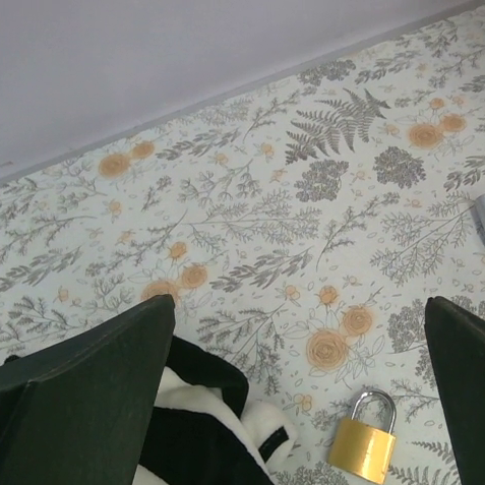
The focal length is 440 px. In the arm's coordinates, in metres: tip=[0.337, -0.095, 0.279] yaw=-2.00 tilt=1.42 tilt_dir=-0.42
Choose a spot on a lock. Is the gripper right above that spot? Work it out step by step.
Lock: pixel (362, 449)
Where the gripper would land: (330, 431)
Offset right in the picture ≈ 0.026 m
Offset up in the picture ≈ -0.018 m
Picture right, in the arm's axes = (cos(yaw), sin(yaw)) = (cos(-2.00), sin(-2.00)) = (-0.416, -0.909)
Picture up, in the arm's axes = (-sin(yaw), cos(yaw)) = (0.909, -0.416)
Move = offset right × picture right + offset up × picture up = 0.026 × (-0.416, -0.909) + (-0.018) × (0.909, -0.416) = (-0.027, -0.016) m
Target = tip + move = (0.337, -0.095) + (-0.027, -0.016) = (0.310, -0.111) m
Distance to move = √((-0.027)² + (-0.016)²) = 0.031 m
Lined up (within 0.02 m)? 0.031 ≥ 0.02, so no
